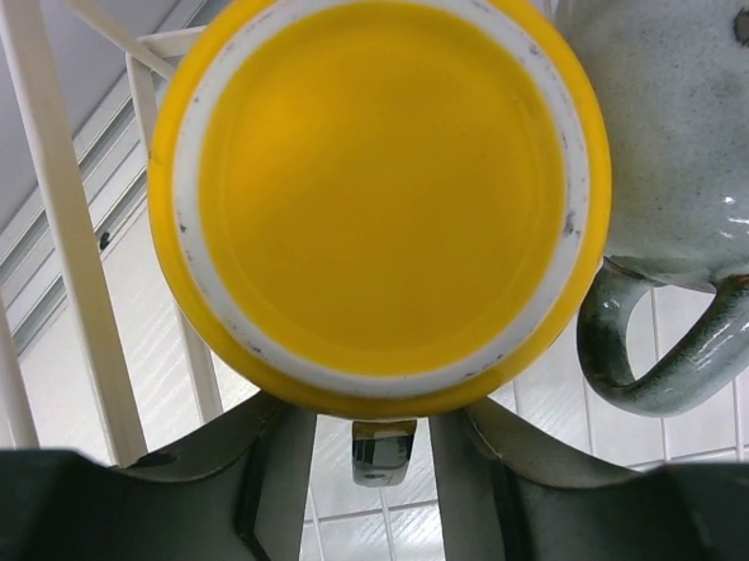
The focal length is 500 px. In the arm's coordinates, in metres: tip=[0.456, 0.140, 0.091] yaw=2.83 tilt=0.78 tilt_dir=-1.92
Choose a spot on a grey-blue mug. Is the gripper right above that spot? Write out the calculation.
Grey-blue mug: at (678, 127)
Spot straight below the gripper: (370, 368)
Gap right in the picture ≈ 0.053 m
Gap up in the picture ≈ 0.057 m
Picture right, in the arm's axes = (cos(yaw), sin(yaw)) = (cos(2.83), sin(2.83)) = (-0.952, 0.307)
Picture up, in the arm's axes = (-sin(yaw), cos(yaw)) = (-0.307, -0.952)
Move = gap right * picture right + gap up * picture up = 0.053 * (-0.952, 0.307) + 0.057 * (-0.307, -0.952) = (-0.068, -0.038) m
New position = tip + move = (0.456, 0.140) + (-0.068, -0.038) = (0.388, 0.102) m
Distance to move = sqrt((-0.068)^2 + (-0.038)^2) = 0.078 m
Lined up (within 0.02 m)? 0.078 >= 0.02, so no
